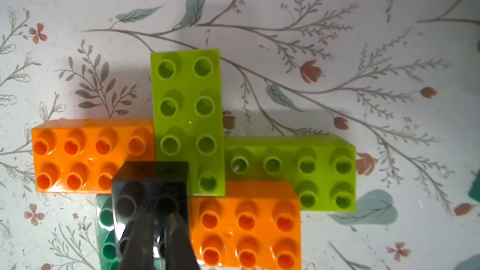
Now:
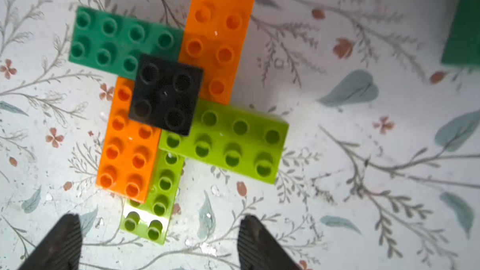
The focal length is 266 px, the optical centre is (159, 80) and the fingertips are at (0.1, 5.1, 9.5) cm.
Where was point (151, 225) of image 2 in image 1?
out of view
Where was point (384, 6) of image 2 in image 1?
[414, 126]
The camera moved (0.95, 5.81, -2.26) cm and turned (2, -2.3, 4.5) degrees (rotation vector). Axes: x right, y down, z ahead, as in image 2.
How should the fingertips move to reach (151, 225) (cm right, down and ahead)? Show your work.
In image 1: out of view, so can't triangulate
Depth ≈ 17.4 cm
Right of the camera ≈ -0.5 cm
Down from the camera ≈ 8.9 cm
Offset = (right, down, depth) - fingertips = (-0.5, 8.9, 17.4) - (0.1, 5.1, 9.5) = (-0.6, 3.8, 7.9) cm
Between the fingers? no
